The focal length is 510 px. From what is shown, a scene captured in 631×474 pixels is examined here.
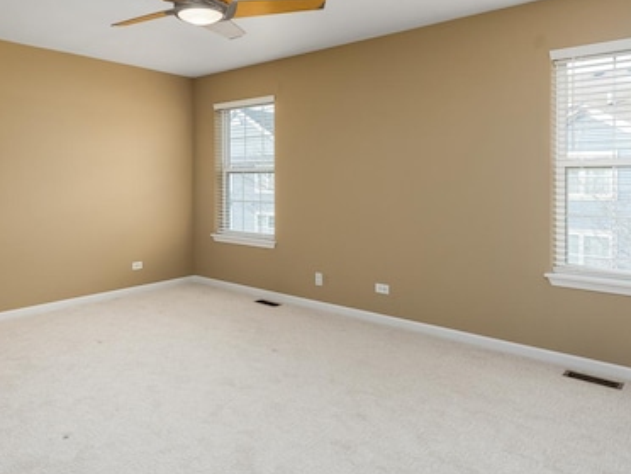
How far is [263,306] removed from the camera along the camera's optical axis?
5.22m

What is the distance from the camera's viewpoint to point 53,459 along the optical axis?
232cm

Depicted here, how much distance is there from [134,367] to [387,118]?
297 cm

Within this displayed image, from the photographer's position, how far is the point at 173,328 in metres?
4.37

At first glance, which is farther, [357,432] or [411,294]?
[411,294]

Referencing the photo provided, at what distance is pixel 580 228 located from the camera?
12.8 ft

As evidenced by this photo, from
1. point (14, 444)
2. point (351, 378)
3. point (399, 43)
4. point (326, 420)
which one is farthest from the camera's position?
point (399, 43)

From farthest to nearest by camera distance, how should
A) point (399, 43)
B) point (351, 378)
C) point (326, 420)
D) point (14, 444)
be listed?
1. point (399, 43)
2. point (351, 378)
3. point (326, 420)
4. point (14, 444)

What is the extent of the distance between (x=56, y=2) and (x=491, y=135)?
3422 millimetres

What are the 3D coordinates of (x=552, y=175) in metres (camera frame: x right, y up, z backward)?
(1.66, 0.46, -3.92)

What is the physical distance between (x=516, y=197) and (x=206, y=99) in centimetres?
363

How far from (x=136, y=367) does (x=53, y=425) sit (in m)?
0.87

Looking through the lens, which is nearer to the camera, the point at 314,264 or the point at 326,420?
the point at 326,420

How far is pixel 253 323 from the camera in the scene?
4650 mm

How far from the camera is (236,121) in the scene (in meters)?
5.77

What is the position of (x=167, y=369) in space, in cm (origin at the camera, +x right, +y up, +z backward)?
(-104, -91, -348)

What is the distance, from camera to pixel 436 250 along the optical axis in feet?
14.6

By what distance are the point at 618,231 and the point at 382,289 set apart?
71.8 inches

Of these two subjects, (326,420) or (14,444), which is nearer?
(14,444)

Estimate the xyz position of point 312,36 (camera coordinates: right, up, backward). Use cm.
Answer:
(-3, 180, -445)

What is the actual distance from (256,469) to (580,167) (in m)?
2.99

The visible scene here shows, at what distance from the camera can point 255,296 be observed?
5.62 metres

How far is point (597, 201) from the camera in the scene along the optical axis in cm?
383
